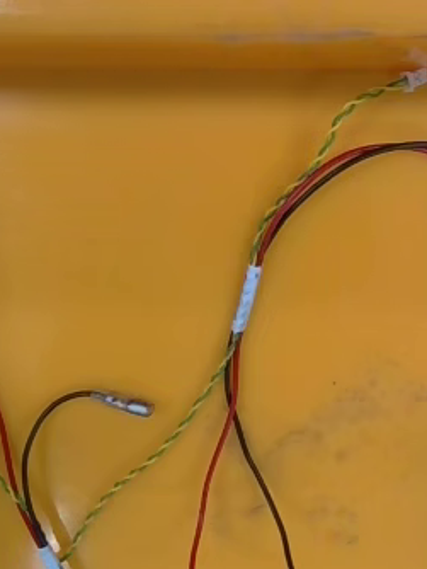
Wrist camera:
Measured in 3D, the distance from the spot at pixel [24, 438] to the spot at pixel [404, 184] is 161 mm.
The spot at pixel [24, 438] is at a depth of 249 mm.
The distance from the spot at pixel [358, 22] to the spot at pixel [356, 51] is 14 mm.
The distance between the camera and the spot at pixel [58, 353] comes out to 238 mm.
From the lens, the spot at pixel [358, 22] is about 140 mm away.
